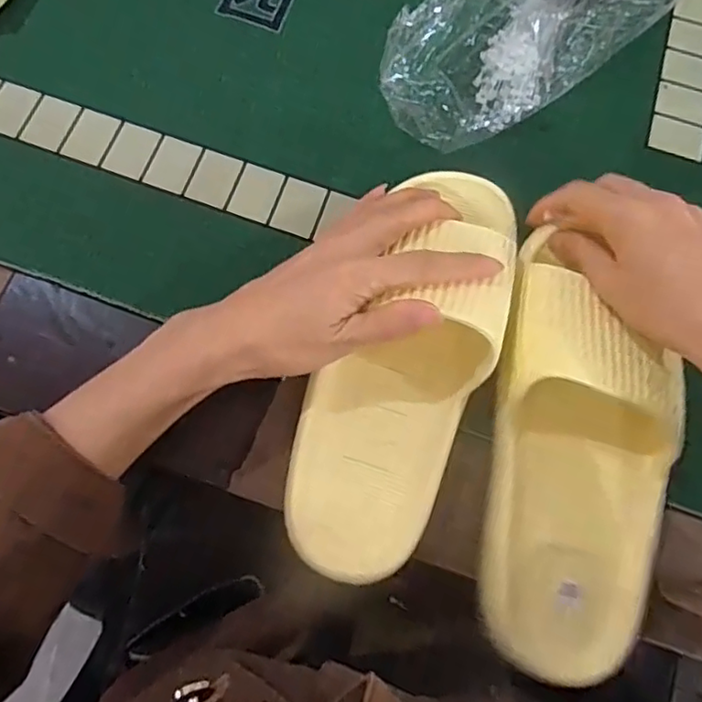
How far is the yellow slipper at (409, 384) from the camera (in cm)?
34.9
